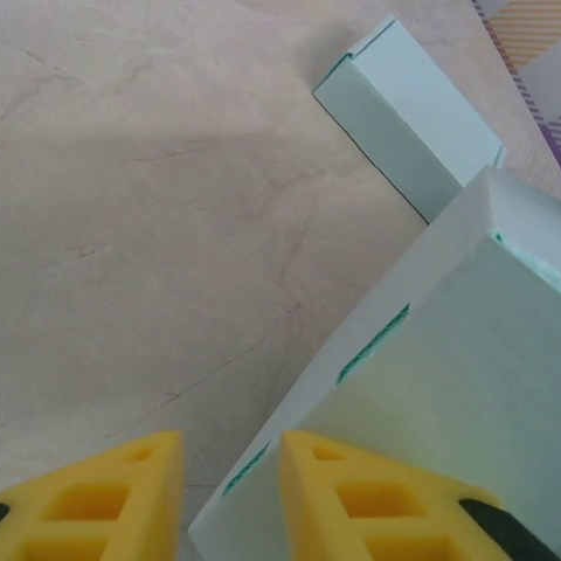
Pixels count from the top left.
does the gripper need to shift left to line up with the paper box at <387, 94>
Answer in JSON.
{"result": false}
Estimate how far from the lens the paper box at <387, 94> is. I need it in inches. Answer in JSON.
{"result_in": 13.0}
